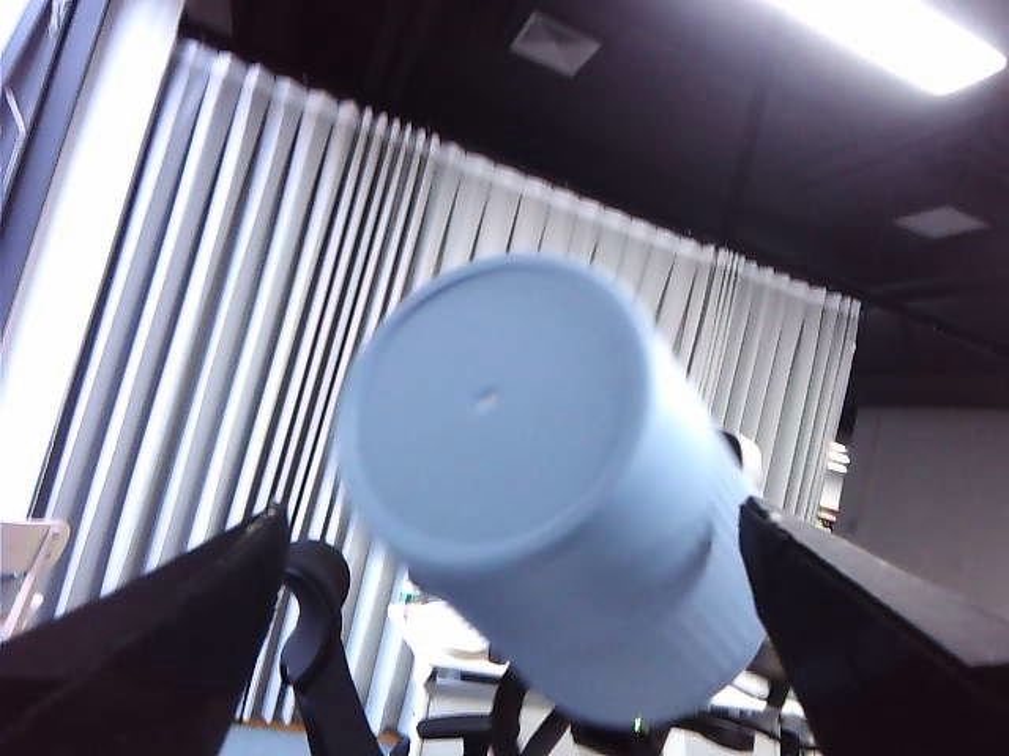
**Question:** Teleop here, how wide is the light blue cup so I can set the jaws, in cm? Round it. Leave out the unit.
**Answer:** 6

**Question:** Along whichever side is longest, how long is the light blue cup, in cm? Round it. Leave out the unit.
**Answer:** 9

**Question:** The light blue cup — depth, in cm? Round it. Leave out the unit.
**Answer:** 11

